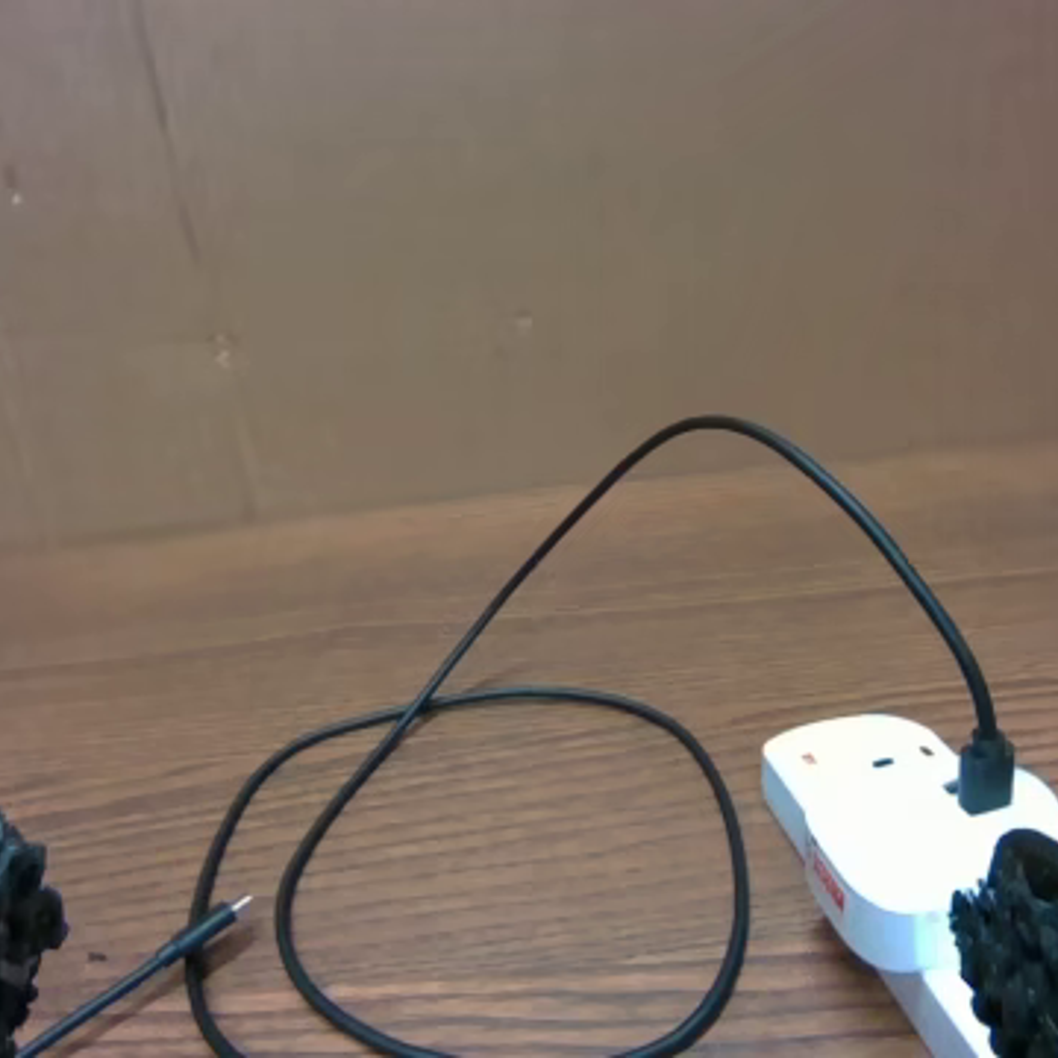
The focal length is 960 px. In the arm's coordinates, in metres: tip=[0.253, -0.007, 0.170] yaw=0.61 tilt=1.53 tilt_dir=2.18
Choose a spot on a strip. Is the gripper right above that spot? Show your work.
Strip: at (883, 839)
Where the gripper would land: below the image
Gap right in the image ~ 0.085 m
Gap up in the image ~ 0.126 m
Image right, in the arm's axes = (cos(yaw), sin(yaw)) = (cos(0.61), sin(0.61)) = (0.820, 0.573)
Image up, in the arm's axes = (-sin(yaw), cos(yaw)) = (-0.573, 0.820)
Move = gap right * image right + gap up * image up = 0.085 * (0.820, 0.573) + 0.126 * (-0.573, 0.820) = (-0.002, 0.152) m
New position = tip + move = (0.253, -0.007) + (-0.002, 0.152) = (0.251, 0.145) m
Distance to move = sqrt((-0.002)**2 + 0.152**2) = 0.152 m
Lined up (within 0.02 m)? 0.152 >= 0.02, so no
